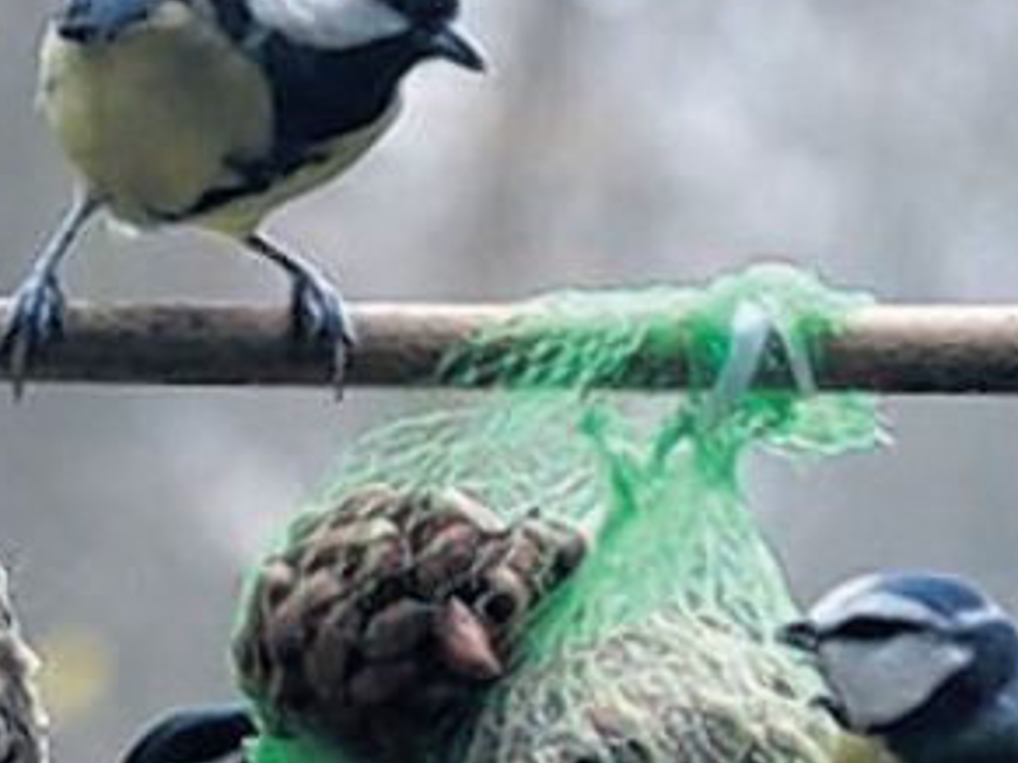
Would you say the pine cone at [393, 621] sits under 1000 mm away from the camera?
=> Yep.
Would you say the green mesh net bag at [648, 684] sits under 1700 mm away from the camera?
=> Yep.
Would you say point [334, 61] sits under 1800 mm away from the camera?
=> Yep.
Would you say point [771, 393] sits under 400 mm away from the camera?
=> Nope.
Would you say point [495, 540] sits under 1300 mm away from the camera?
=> Yep.
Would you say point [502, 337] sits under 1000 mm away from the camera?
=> Yep.
